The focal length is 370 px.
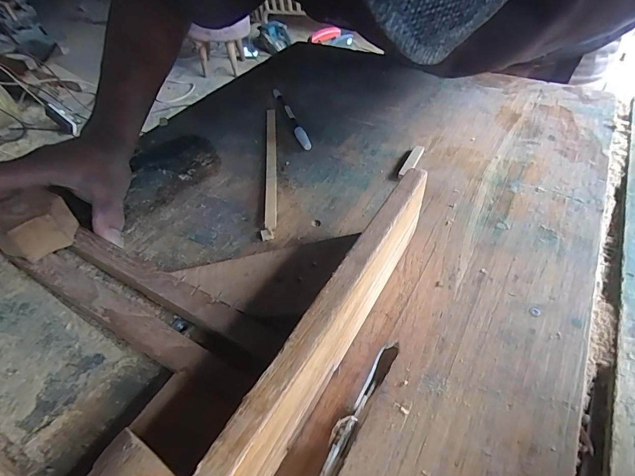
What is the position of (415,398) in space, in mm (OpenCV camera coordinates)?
(58, 95, 220)

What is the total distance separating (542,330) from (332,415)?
0.491 feet

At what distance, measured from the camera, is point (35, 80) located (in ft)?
6.24

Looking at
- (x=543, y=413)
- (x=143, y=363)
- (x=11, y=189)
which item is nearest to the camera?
(x=543, y=413)

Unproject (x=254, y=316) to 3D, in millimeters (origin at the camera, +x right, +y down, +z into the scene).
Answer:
(-42, 52, 247)

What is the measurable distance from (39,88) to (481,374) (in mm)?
2396

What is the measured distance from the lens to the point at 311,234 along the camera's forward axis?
1.040ft

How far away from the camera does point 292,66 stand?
0.54 m

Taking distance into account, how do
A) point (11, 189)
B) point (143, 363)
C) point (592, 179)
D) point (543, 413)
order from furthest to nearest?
1. point (592, 179)
2. point (11, 189)
3. point (143, 363)
4. point (543, 413)

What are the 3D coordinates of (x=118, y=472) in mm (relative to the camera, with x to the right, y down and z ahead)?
(-82, 97, 153)

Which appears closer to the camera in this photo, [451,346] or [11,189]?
[451,346]

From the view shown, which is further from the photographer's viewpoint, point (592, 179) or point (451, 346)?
point (592, 179)

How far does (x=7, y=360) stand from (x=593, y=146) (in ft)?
1.77

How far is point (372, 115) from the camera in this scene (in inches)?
17.88

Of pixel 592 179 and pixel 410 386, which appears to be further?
pixel 592 179

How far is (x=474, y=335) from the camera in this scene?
9.74 inches

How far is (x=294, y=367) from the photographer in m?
0.17

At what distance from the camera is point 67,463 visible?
0.663ft

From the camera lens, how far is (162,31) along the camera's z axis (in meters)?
0.38

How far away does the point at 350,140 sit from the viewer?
0.41m

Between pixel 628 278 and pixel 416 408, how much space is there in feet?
0.64

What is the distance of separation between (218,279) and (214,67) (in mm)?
2256

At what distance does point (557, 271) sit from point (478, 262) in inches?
2.22
